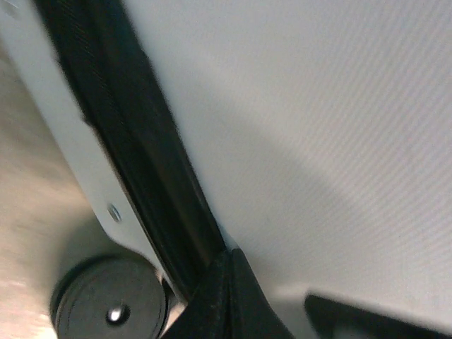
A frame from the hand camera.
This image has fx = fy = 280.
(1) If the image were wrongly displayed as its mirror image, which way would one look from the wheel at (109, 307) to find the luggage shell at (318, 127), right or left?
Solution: left
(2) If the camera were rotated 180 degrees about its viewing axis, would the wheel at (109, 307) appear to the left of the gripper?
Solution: no
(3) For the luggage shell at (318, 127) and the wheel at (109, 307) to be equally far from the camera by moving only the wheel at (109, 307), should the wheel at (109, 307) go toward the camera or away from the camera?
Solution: toward the camera
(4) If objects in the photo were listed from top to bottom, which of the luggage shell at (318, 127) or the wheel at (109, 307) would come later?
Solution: the wheel
